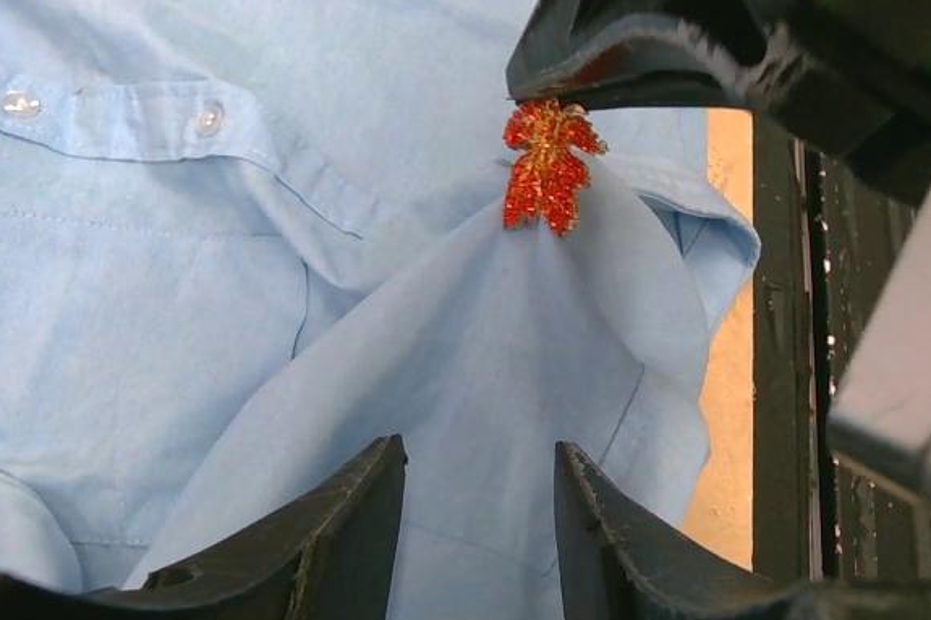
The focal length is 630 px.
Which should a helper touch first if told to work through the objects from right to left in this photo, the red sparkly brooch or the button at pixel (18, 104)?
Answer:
the red sparkly brooch
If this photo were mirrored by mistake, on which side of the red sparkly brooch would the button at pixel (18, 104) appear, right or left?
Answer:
right
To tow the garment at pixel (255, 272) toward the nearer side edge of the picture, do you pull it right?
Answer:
no
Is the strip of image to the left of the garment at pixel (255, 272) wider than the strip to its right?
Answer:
no
